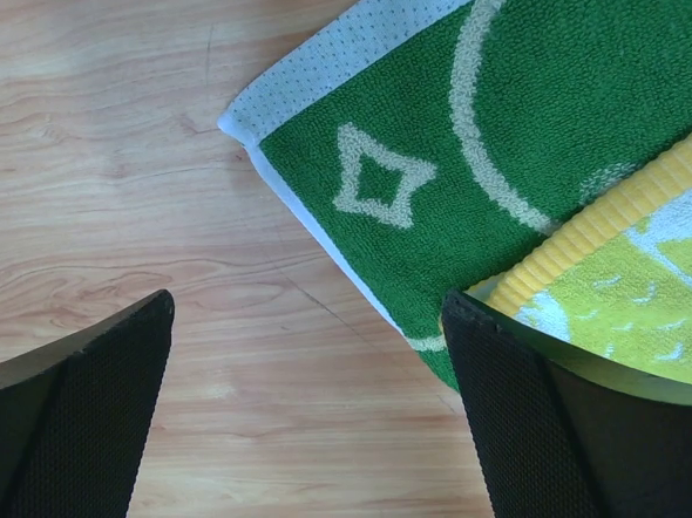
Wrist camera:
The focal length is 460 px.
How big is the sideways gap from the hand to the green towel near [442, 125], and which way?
4.4 cm right
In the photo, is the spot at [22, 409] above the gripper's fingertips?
no
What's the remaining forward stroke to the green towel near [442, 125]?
about 4.1 cm
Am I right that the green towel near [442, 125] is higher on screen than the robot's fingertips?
yes
